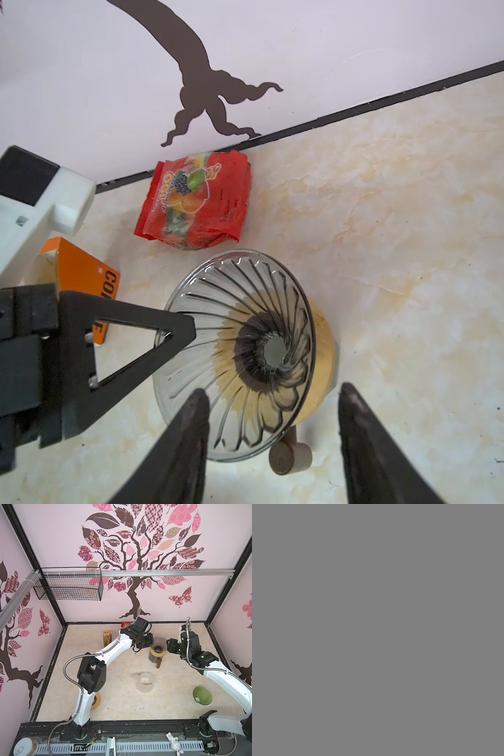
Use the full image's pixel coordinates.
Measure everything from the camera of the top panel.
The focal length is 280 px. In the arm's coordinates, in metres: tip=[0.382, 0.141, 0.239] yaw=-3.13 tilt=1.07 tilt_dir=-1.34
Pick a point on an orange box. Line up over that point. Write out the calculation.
Orange box: pixel (85, 280)
Going straight down, the gripper lands at: (311, 408)
Gap right in the image ≈ -0.343 m
Gap up in the image ≈ 0.163 m
Image right, in the arm's axes = (cos(yaw), sin(yaw)) = (cos(-3.13), sin(-3.13)) = (-1.000, -0.012)
Image up, in the arm's axes = (-sin(yaw), cos(yaw)) = (0.012, -1.000)
Move = gap right * image right + gap up * image up = -0.343 * (-1.000, -0.012) + 0.163 * (0.012, -1.000) = (0.345, -0.159) m
Goal = tip + move = (0.382, 0.141) + (0.345, -0.159) = (0.727, -0.018) m
Length of the move = sqrt(0.345^2 + (-0.159)^2) = 0.380 m
Already lined up (within 0.02 m)? 0.380 >= 0.02, so no
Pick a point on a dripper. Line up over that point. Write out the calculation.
Dripper: pixel (238, 349)
Going straight down, the gripper lands at: (311, 408)
Gap right in the image ≈ -0.067 m
Gap up in the image ≈ 0.041 m
Image right, in the arm's axes = (cos(yaw), sin(yaw)) = (cos(-3.13), sin(-3.13)) = (-1.000, -0.012)
Image up, in the arm's axes = (-sin(yaw), cos(yaw)) = (0.012, -1.000)
Move = gap right * image right + gap up * image up = -0.067 * (-1.000, -0.012) + 0.041 * (0.012, -1.000) = (0.067, -0.040) m
Goal = tip + move = (0.382, 0.141) + (0.067, -0.040) = (0.449, 0.101) m
Length of the move = sqrt(0.067^2 + (-0.040)^2) = 0.078 m
Already lined up (within 0.02 m)? 0.078 >= 0.02, so no
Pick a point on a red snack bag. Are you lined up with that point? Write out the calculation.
Red snack bag: pixel (198, 200)
Going straight down, the gripper lands at: (311, 408)
Gap right in the image ≈ -0.178 m
Gap up in the image ≈ 0.261 m
Image right, in the arm's axes = (cos(yaw), sin(yaw)) = (cos(-3.13), sin(-3.13)) = (-1.000, -0.012)
Image up, in the arm's axes = (-sin(yaw), cos(yaw)) = (0.012, -1.000)
Move = gap right * image right + gap up * image up = -0.178 * (-1.000, -0.012) + 0.261 * (0.012, -1.000) = (0.181, -0.259) m
Goal = tip + move = (0.382, 0.141) + (0.181, -0.259) = (0.563, -0.118) m
Length of the move = sqrt(0.181^2 + (-0.259)^2) = 0.316 m
Lined up (within 0.02 m)? 0.316 >= 0.02, so no
